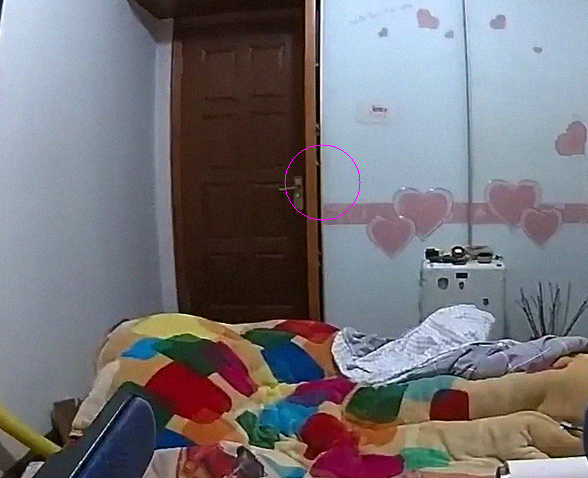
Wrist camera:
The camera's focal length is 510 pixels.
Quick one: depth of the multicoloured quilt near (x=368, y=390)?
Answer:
1.09 m
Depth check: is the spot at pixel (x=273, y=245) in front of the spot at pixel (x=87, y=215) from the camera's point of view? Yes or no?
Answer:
No
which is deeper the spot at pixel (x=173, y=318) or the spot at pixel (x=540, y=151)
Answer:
The spot at pixel (x=540, y=151)
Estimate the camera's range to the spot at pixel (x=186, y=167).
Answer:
3.13 m
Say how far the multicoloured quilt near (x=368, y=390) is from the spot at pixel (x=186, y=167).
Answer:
2.33 m
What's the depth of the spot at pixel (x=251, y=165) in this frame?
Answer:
3.07 m
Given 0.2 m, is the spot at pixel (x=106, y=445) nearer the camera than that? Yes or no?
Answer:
Yes
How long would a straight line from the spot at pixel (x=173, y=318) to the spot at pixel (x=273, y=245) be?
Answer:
1.81 m
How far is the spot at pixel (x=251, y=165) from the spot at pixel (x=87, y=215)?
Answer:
1.13 m
